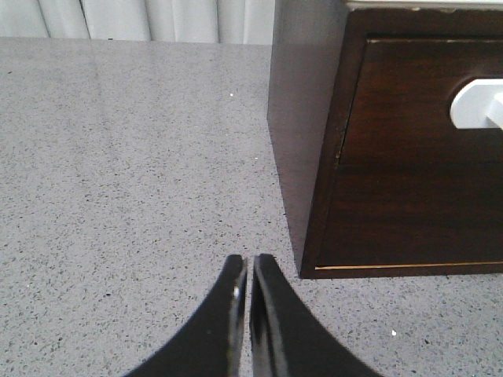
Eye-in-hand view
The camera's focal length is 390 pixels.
If the gripper moves 26 centimetres in the direction it points, is it still short of the white handle seen at (477,105), or not? Write 1 for yes and 0 for no.
0

Up-down offset from the TCP line to the white handle seen at (477,105), per the wrist camera (cm)? Answer in a sentence.
For the arm to point straight at the white handle seen at (477,105), its up/down shift in the gripper's own frame is 3.2 centimetres up.

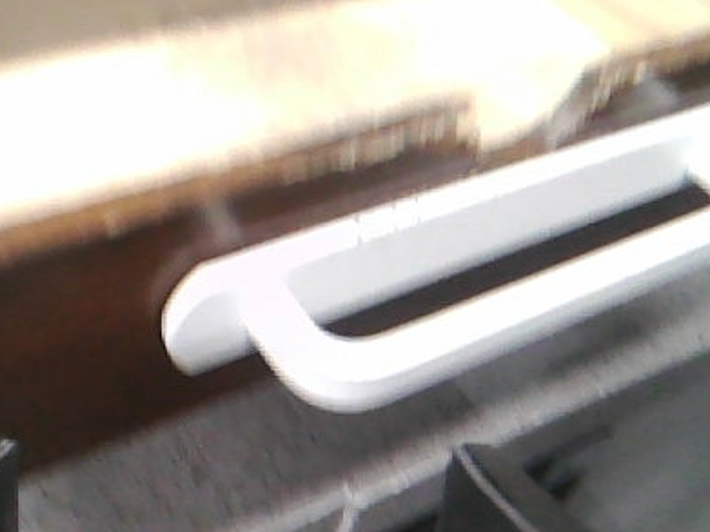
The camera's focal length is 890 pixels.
If the gripper moves 12 centimetres in the direction it points, is it still short of the drawer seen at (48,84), or not? Write 1 for yes and 0 for no.
1

Up-down offset from the TCP line to the drawer, per the wrist camera (cm)? Answer in a sentence.
For the arm to point straight at the drawer, its up/down shift in the gripper's own frame is 1.5 centimetres up.

